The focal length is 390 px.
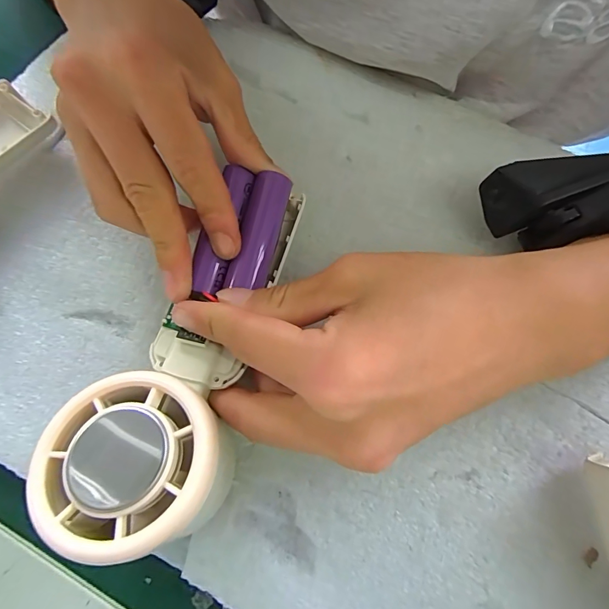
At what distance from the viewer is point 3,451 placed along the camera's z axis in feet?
0.60

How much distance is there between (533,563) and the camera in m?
0.16

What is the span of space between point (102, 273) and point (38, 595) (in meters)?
0.14

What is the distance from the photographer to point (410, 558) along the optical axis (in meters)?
0.16

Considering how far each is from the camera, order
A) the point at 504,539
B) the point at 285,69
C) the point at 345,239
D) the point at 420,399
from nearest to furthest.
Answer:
the point at 420,399 < the point at 504,539 < the point at 345,239 < the point at 285,69

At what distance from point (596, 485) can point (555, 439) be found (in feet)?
0.09

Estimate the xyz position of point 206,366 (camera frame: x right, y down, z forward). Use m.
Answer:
(-0.040, 0.025, 0.162)

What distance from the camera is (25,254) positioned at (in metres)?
0.21

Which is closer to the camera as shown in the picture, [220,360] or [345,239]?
[220,360]

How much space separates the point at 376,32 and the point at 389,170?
0.07 meters

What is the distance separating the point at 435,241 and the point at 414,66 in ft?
0.32

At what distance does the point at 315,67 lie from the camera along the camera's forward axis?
23.4 centimetres

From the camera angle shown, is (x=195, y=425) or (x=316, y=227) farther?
(x=316, y=227)

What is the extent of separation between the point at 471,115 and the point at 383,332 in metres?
0.18

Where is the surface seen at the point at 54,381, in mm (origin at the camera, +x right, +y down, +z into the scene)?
(-117, 36, 191)

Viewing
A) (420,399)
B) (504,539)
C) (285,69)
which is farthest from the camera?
(285,69)

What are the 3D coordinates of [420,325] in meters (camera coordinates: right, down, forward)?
(0.036, 0.006, 0.118)

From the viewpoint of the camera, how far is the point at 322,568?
0.17m

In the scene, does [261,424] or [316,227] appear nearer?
[261,424]

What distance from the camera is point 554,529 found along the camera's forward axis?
0.17 m

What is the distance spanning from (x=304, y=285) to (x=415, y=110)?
5.87 inches

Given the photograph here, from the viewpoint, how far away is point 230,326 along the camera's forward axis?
14.1cm

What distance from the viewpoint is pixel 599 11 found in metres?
0.16
